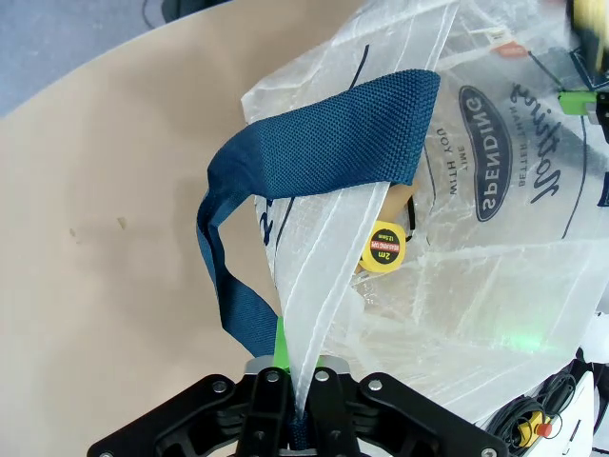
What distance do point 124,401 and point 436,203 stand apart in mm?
332

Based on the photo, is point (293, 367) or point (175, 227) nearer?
point (293, 367)

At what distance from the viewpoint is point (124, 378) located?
264 mm

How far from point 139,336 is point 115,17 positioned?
1025 mm

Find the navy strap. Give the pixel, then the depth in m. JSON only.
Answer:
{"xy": [314, 153], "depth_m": 0.115}

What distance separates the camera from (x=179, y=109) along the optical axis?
0.27 metres

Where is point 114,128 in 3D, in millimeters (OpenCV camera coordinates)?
(-169, -102, 250)

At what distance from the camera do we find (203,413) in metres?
0.09

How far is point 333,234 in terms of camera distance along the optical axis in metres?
0.11

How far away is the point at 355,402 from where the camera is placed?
0.309ft

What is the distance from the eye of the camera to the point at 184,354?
0.28 metres

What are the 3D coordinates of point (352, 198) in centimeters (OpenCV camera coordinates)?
(1.3, -1.6, 11.1)

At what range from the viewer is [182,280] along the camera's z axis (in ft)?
0.91

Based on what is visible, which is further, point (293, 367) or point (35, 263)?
point (35, 263)

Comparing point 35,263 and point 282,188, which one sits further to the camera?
point 35,263

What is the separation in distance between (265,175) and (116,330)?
0.741ft

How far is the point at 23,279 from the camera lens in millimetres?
228

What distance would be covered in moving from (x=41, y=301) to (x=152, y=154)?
6.55 inches
